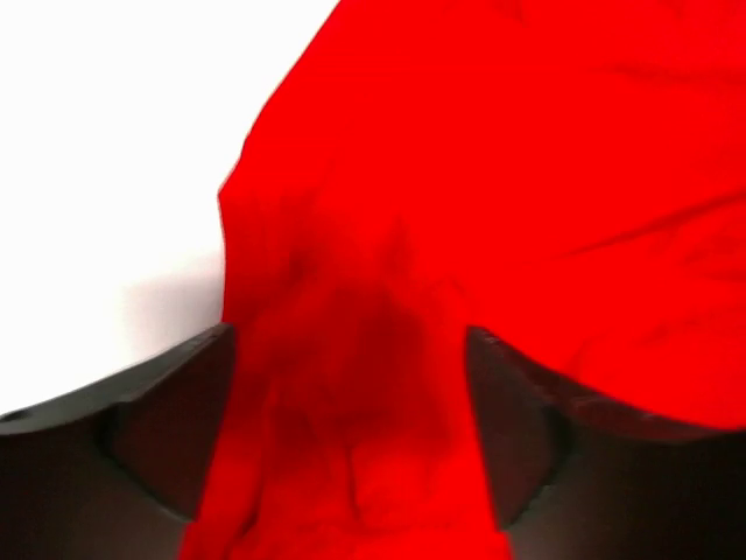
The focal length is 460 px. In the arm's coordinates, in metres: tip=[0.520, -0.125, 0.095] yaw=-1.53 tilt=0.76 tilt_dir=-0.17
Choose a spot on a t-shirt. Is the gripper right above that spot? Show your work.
T-shirt: at (350, 385)
Where the gripper would land: (325, 299)
Gap right in the image ~ 0.012 m
Gap up in the image ~ -0.045 m
Image right, in the arm's axes = (cos(yaw), sin(yaw)) = (cos(-1.53), sin(-1.53)) = (0.041, -0.999)
Image up, in the arm's axes = (-sin(yaw), cos(yaw)) = (0.999, 0.041)
Move = gap right * image right + gap up * image up = 0.012 * (0.041, -0.999) + (-0.045) * (0.999, 0.041) = (-0.044, -0.014) m
Goal = tip + move = (0.520, -0.125) + (-0.044, -0.014) = (0.476, -0.139) m
Distance to move = sqrt((-0.044)**2 + (-0.014)**2) = 0.046 m
Lined up (within 0.02 m)? 0.046 >= 0.02, so no
